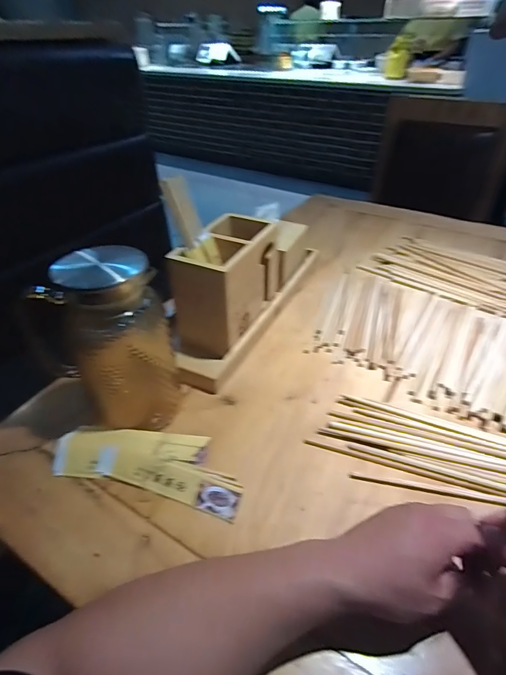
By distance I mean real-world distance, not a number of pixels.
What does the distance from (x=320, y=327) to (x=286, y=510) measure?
313 millimetres

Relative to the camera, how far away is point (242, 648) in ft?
0.87

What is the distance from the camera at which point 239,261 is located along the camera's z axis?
1.626ft

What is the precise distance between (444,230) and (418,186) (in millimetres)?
648

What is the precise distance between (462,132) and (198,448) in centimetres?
144.3

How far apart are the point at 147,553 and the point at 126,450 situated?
0.361 feet

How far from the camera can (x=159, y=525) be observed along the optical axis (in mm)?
384

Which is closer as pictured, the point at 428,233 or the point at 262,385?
the point at 262,385

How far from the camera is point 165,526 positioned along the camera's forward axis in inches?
15.07

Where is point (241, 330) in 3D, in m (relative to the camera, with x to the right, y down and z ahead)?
(-0.016, -0.011, 0.566)

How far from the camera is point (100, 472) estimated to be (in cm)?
42.2

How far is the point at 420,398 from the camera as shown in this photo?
516 millimetres

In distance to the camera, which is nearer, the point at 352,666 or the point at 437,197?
the point at 352,666

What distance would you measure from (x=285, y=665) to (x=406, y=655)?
9.7 centimetres

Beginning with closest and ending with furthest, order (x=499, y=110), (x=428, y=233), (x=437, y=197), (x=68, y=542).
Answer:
(x=68, y=542) → (x=428, y=233) → (x=499, y=110) → (x=437, y=197)

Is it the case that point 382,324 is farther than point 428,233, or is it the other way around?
point 428,233

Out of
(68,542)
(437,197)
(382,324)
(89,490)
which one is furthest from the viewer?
(437,197)

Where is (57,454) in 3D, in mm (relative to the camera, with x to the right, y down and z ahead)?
(-220, 132, 429)

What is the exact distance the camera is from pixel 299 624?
0.28 m

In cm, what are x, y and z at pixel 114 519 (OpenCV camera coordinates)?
(-14.0, 18.4, 38.7)

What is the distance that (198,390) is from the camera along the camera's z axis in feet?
1.72

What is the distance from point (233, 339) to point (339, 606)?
344 millimetres

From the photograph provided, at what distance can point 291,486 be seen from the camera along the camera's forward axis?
414 mm
